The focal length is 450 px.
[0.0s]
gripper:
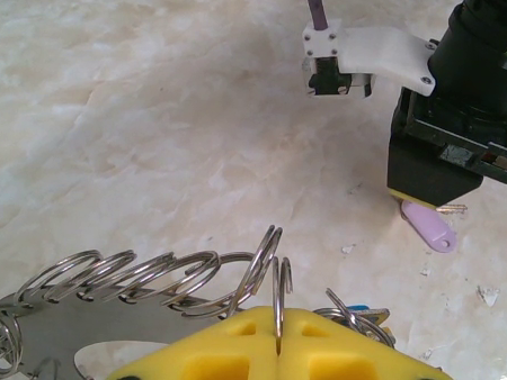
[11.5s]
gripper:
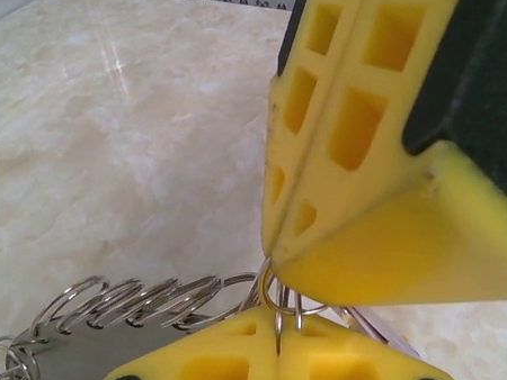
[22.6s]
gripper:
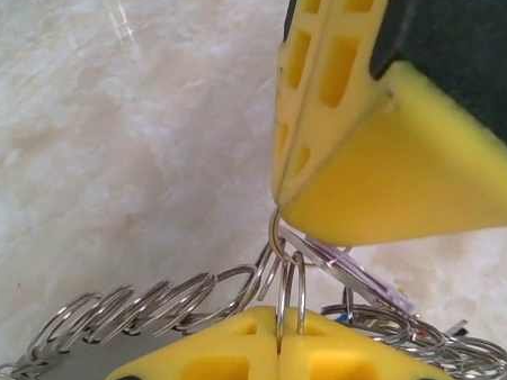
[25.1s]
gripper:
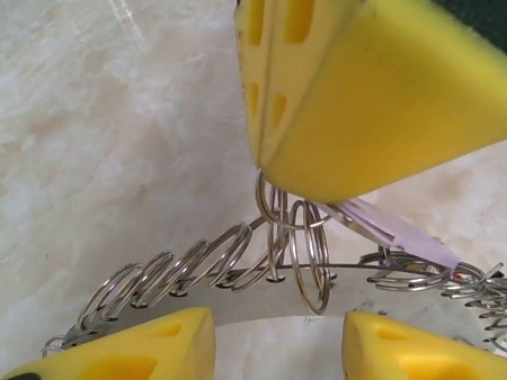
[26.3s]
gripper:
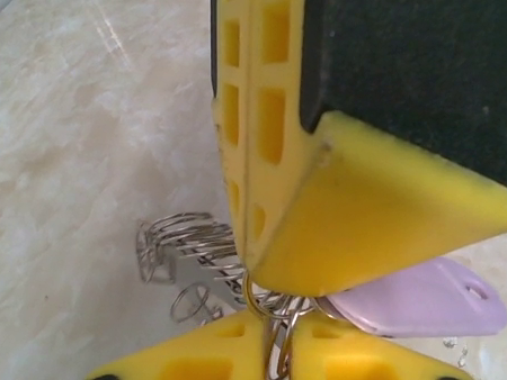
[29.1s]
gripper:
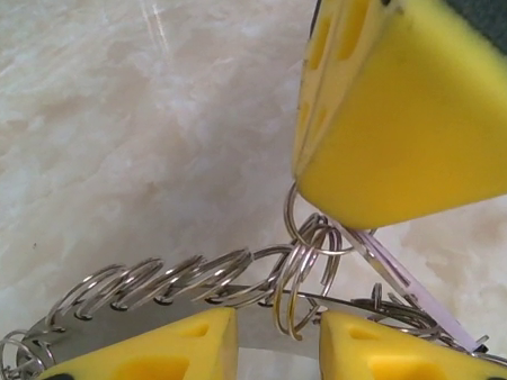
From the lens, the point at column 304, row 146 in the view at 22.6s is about 6.8 cm away.
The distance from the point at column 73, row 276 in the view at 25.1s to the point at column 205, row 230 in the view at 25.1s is 9.2 cm.
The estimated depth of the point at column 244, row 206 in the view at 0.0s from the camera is 32.1 cm.
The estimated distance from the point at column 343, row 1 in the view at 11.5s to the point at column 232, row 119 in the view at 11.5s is 33.1 cm.
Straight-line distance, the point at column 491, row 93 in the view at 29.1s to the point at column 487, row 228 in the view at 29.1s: 23.0 cm.
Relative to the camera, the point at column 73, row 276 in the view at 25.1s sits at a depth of 30.0 cm.
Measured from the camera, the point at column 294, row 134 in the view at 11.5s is 7.2 cm away.
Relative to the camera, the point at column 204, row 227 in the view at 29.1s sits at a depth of 27.6 cm.
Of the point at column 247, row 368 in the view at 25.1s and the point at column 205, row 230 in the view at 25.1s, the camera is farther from the point at column 205, row 230 in the view at 25.1s.
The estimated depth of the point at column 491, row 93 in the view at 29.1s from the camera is 5.0 cm.
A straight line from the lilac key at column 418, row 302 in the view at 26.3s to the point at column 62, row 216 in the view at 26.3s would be 31.7 cm long.
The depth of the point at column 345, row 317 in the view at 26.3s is 8.2 cm.
